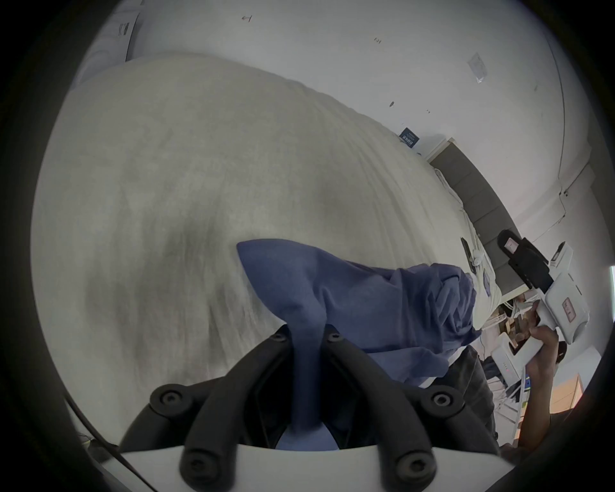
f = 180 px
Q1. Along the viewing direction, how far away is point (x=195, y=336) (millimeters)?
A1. 98 millimeters

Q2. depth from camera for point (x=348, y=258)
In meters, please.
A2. 0.199 meters

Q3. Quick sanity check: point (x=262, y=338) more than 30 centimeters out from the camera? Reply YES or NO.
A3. NO

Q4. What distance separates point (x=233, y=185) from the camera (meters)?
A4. 0.167 meters

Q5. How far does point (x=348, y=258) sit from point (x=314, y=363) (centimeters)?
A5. 13.4 centimeters

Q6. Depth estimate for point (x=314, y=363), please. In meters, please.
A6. 0.081 meters

